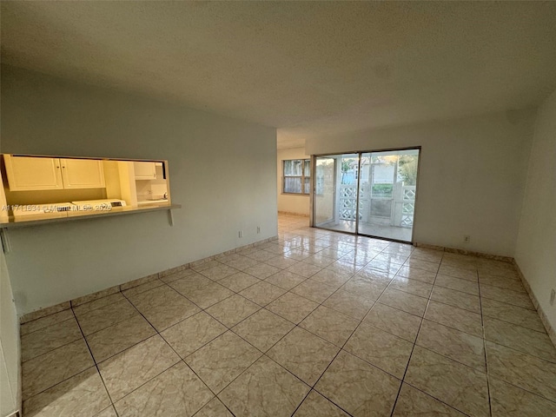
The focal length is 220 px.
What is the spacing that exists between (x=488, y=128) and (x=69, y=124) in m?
5.60

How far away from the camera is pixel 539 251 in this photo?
2.38m

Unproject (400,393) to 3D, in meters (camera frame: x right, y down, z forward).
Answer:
(0.79, 1.19, 1.38)

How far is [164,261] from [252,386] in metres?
2.20

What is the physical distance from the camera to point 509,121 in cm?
325

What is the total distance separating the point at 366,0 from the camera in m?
1.25

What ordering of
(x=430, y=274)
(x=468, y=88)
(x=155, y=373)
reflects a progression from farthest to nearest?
1. (x=430, y=274)
2. (x=468, y=88)
3. (x=155, y=373)

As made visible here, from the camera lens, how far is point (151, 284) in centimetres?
282

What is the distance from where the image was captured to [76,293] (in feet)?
7.75

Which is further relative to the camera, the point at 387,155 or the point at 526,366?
the point at 387,155

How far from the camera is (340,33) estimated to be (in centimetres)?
153

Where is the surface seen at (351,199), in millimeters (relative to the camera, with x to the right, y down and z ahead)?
(2010, -250, 5898)

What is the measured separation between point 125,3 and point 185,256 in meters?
2.84

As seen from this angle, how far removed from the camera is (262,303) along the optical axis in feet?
7.77

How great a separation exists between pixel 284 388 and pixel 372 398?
55 cm

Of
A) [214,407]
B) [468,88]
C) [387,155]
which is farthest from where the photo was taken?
[387,155]

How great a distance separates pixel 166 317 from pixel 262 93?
106 inches

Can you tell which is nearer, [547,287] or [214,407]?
[214,407]

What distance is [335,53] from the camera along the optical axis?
1.77 metres

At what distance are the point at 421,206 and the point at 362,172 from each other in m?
1.57

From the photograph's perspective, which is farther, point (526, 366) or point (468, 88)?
point (468, 88)

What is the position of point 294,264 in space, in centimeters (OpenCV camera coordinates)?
(27, 89, 344)

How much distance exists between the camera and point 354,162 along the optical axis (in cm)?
550
